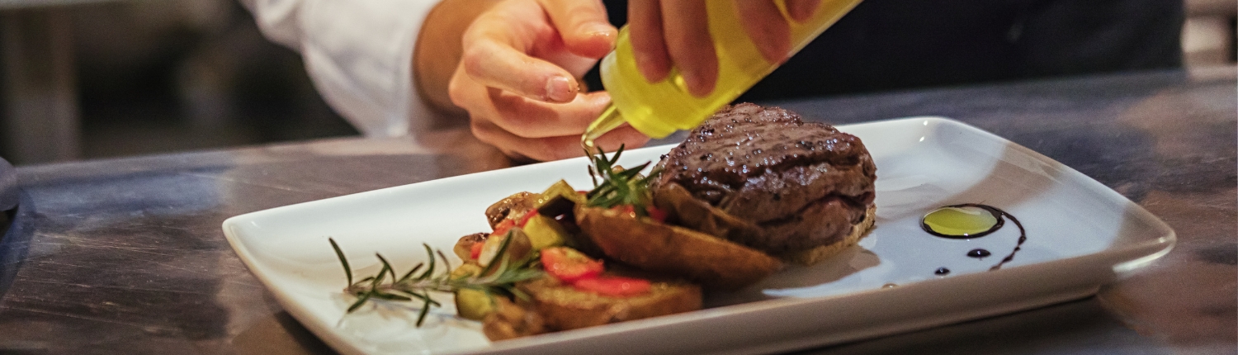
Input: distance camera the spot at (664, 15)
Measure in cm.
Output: 48.4 cm
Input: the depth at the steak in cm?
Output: 51.5 cm
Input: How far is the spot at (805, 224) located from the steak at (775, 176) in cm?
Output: 2.3 cm
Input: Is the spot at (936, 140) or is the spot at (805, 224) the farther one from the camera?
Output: The spot at (936, 140)
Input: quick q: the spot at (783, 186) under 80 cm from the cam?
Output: Yes
